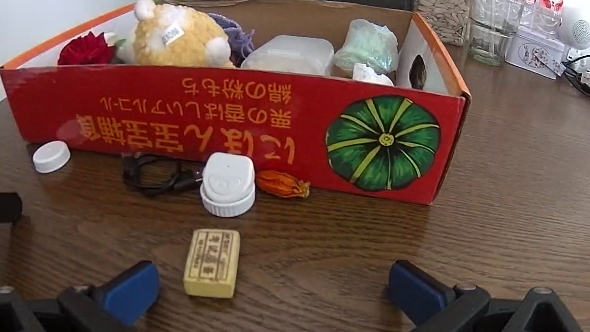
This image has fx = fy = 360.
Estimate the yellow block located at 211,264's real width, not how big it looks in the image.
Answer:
2.3 cm
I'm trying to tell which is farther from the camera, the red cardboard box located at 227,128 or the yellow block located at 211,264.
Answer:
The red cardboard box
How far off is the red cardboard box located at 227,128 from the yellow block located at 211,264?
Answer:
7.9 cm
